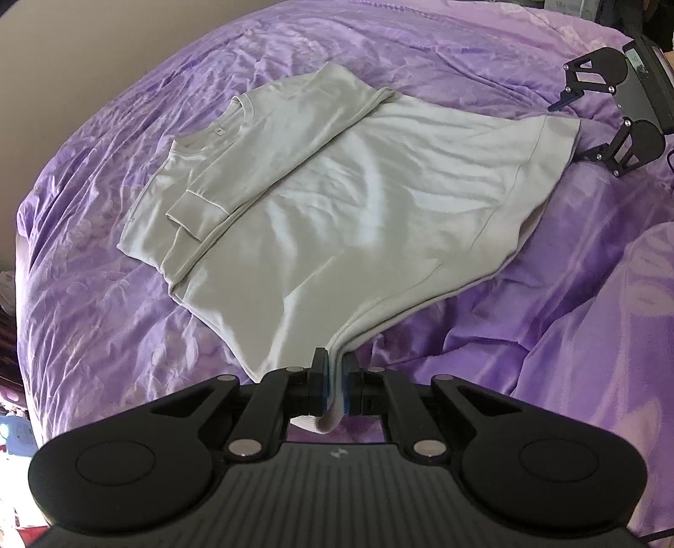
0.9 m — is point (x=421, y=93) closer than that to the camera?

yes

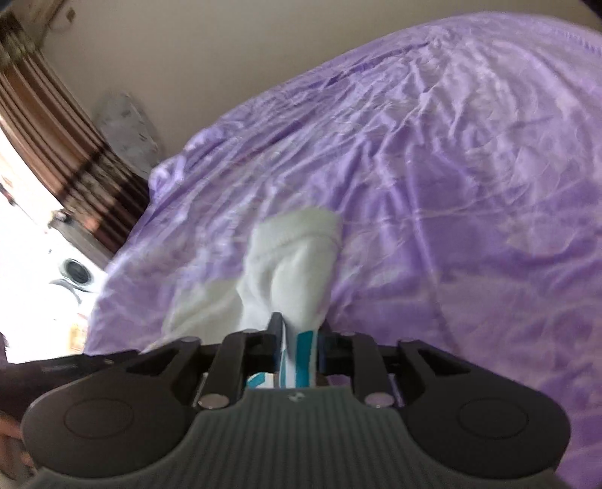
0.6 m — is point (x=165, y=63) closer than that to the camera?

no

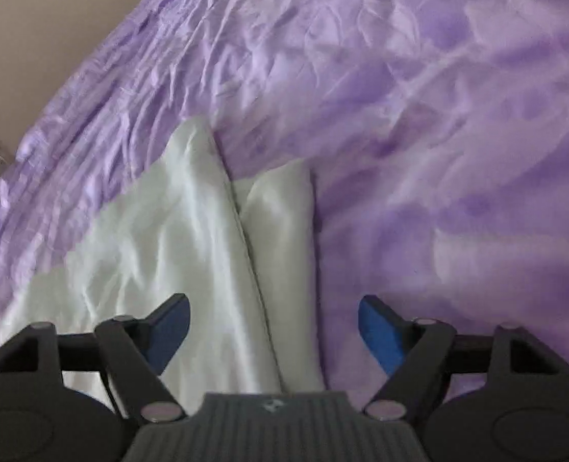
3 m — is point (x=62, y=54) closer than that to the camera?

yes

